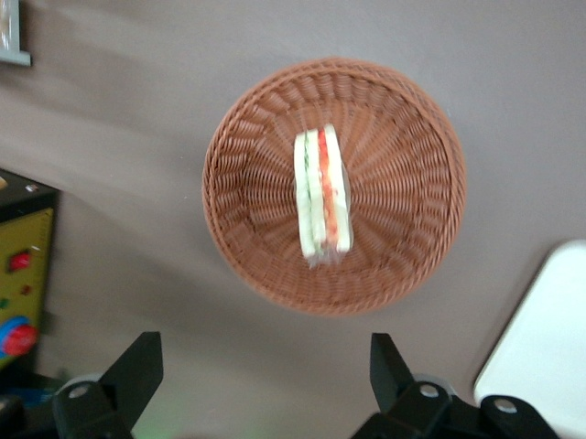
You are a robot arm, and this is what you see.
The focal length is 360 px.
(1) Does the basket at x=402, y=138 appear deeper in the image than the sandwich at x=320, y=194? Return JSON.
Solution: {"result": true}
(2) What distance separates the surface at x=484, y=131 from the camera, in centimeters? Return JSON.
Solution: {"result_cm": 41.1}
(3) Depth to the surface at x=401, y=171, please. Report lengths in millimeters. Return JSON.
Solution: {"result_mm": 420}
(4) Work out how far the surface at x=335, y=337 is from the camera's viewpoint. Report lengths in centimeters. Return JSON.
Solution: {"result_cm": 51.2}
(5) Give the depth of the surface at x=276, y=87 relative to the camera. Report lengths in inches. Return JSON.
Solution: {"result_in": 14.5}
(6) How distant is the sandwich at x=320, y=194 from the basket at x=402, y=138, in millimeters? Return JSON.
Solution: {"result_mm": 135}
